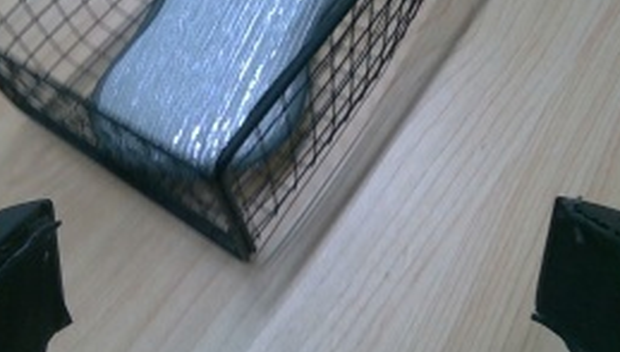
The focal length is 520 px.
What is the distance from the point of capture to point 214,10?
0.245 metres

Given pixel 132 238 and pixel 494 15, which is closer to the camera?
pixel 132 238

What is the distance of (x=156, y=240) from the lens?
8.57 inches

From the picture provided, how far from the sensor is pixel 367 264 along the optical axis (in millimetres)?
210

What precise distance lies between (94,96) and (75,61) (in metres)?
0.052

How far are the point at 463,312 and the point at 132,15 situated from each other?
0.721ft

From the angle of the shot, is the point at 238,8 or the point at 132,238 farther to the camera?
the point at 238,8

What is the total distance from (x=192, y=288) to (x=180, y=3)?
5.38 inches

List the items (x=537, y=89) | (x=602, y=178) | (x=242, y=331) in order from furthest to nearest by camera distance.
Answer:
(x=537, y=89)
(x=602, y=178)
(x=242, y=331)

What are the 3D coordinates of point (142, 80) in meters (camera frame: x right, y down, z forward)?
(-0.075, -0.043, 0.227)

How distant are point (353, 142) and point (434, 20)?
0.258 ft

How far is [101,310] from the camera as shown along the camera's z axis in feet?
0.671

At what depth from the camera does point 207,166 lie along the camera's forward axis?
20.7 cm

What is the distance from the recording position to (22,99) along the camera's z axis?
239mm

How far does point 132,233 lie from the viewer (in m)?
0.219

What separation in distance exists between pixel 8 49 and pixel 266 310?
0.673ft

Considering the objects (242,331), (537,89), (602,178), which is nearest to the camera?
(242,331)

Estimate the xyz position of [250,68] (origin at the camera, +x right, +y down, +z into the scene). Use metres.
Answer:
(-0.027, -0.047, 0.229)

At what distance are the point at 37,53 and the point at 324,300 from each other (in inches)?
7.95

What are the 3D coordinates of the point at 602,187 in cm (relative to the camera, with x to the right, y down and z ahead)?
(11.4, 0.5, 22.1)

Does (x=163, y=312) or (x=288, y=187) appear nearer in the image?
(x=163, y=312)

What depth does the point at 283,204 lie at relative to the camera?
0.223 meters

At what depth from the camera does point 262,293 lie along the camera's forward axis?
20.6 centimetres
